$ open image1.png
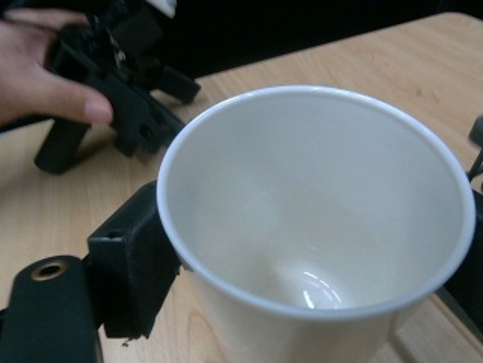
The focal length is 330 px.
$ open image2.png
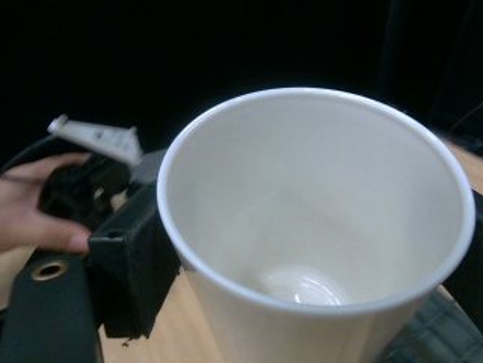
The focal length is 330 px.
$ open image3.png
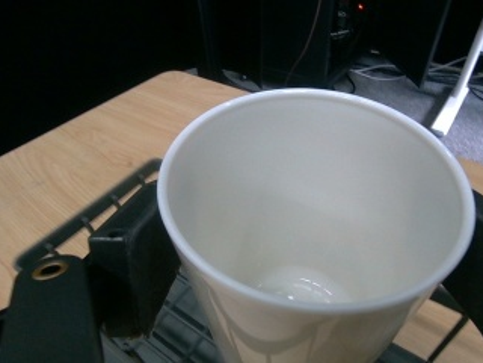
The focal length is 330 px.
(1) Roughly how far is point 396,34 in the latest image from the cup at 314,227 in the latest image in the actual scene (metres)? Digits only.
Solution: 1.781
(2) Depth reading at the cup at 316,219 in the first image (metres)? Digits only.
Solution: 0.131
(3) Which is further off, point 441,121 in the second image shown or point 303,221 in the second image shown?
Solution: point 441,121 in the second image shown
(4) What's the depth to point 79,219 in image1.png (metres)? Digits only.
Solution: 0.247
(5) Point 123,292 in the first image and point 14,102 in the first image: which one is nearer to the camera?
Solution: point 123,292 in the first image
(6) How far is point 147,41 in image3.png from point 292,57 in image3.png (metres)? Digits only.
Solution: 0.591
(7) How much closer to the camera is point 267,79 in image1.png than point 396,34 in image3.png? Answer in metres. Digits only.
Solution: 1.203
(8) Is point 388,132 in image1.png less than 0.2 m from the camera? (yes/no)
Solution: Yes
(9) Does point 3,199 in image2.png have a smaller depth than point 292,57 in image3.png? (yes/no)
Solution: Yes
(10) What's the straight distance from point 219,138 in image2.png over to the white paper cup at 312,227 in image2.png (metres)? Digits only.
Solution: 0.062
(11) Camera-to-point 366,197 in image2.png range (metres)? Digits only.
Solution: 0.107
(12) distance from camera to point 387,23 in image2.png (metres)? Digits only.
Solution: 1.195
